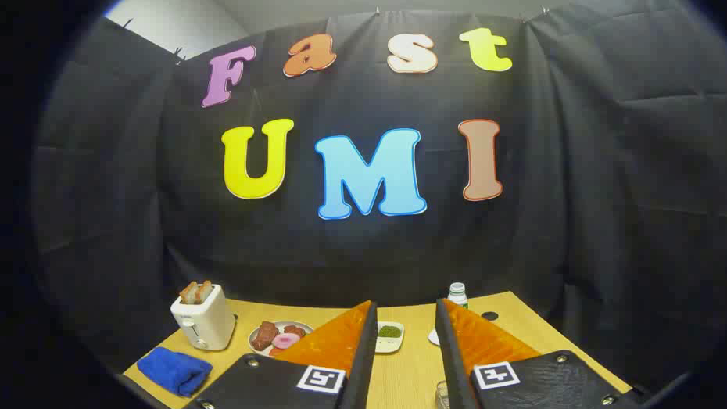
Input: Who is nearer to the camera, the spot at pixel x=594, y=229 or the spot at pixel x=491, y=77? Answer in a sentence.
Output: Checking the spot at pixel x=594, y=229 against the spot at pixel x=491, y=77, the one with less depth is the spot at pixel x=594, y=229.
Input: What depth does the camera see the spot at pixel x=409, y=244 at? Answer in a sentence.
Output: In this image, the depth of the spot at pixel x=409, y=244 is roughly 82.8 cm.
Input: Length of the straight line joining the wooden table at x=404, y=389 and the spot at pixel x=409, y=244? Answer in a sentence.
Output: A straight line from the wooden table at x=404, y=389 to the spot at pixel x=409, y=244 would be 52.9 cm long.
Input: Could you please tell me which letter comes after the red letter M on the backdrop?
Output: The letter M is actually blue, and the letter after it is I.
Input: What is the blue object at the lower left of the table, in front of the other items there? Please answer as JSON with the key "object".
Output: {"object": "cloth"}
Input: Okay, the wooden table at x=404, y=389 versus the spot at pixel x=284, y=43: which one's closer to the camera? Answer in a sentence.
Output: Comparing the wooden table at x=404, y=389 and the spot at pixel x=284, y=43, the smaller distance from the camera belongs to the wooden table at x=404, y=389.
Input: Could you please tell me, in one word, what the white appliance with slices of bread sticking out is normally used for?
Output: Toasting
